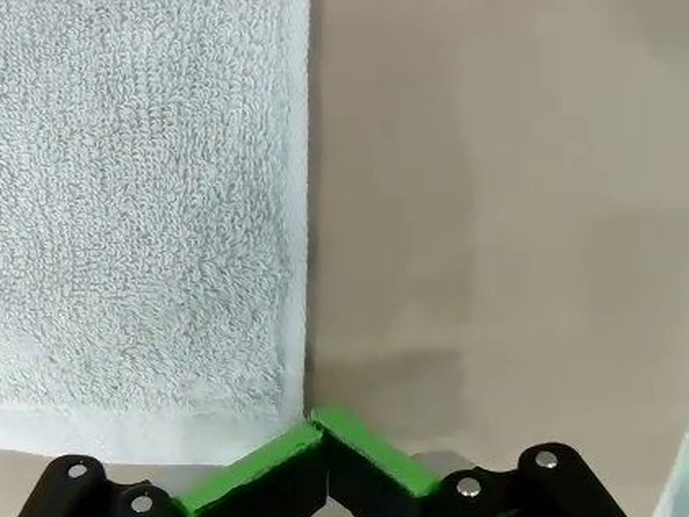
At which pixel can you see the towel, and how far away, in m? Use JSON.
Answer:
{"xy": [48, 133], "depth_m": 0.126}

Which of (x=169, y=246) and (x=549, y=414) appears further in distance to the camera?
(x=549, y=414)

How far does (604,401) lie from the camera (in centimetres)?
16.4

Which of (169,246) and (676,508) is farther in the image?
(676,508)

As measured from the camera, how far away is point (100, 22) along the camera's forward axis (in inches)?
4.71

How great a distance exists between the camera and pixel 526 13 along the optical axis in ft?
0.42

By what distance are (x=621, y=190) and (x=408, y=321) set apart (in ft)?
0.21

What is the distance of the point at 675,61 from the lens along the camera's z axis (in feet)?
0.44

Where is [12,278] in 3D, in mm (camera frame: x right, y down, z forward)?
(-86, 5, 137)

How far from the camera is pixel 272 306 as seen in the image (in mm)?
145

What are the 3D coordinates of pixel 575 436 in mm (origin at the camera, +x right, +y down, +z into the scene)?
(71, 54, 168)

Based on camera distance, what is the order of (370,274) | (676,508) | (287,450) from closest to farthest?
(287,450) → (370,274) → (676,508)

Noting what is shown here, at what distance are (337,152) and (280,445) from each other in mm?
67

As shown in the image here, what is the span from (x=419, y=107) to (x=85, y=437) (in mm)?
127

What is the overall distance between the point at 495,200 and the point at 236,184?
0.203ft

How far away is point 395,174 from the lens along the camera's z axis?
13.7cm

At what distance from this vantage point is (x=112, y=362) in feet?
0.48

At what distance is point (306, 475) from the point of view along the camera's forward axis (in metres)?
0.13
